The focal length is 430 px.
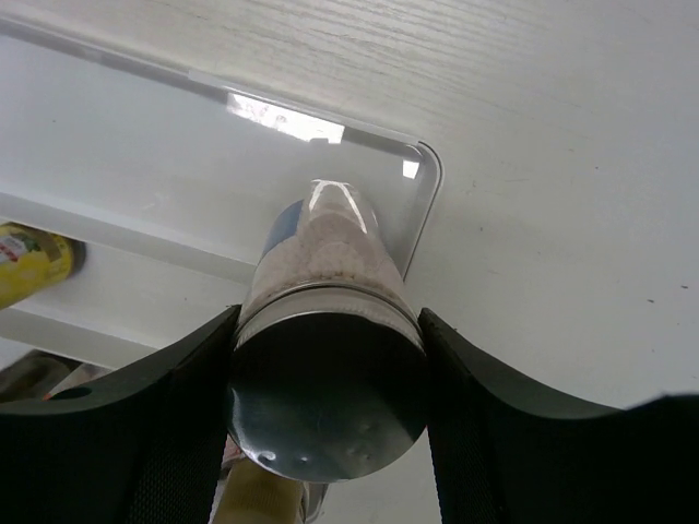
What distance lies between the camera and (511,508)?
0.07 metres

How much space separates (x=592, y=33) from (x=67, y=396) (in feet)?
0.93

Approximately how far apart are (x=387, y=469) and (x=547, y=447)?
31.8 centimetres

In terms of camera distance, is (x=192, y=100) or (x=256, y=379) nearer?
(x=256, y=379)

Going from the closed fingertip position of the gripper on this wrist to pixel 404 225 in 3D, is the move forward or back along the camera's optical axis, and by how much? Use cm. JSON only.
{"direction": "forward", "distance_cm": 11.5}

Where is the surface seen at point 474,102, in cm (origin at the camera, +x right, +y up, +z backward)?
(7.1, 9.5, -24.3)

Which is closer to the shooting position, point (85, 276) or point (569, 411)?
point (569, 411)

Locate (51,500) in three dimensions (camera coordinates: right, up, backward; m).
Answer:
(-0.041, -0.032, -0.058)

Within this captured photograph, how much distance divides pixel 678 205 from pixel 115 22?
0.35 m

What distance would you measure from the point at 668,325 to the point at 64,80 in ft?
1.34

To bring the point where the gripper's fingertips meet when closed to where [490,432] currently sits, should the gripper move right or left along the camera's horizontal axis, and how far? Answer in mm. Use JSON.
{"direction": "right", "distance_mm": 30}

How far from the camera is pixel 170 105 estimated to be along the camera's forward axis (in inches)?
9.59

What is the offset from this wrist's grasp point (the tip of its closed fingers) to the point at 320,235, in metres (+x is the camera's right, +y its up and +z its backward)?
(-0.004, 0.029, -0.005)

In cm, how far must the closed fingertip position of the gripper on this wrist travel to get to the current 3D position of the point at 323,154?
13.2

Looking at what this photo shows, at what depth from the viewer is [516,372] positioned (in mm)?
87

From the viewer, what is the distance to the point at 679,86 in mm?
237

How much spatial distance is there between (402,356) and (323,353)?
0.02 metres

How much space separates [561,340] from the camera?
294 millimetres

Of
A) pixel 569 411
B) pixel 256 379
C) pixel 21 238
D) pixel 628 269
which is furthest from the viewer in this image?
pixel 628 269

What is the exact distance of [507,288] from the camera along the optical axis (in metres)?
0.28

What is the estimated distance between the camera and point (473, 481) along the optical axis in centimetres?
8.2

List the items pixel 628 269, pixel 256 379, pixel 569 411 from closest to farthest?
1. pixel 569 411
2. pixel 256 379
3. pixel 628 269

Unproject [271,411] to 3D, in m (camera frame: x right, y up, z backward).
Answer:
(-0.021, -0.038, -0.113)

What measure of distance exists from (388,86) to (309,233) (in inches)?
5.06

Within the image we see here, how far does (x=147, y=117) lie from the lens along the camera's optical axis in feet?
0.81

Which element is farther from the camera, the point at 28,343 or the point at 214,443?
the point at 28,343

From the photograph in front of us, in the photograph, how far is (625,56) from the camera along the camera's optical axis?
0.763 feet
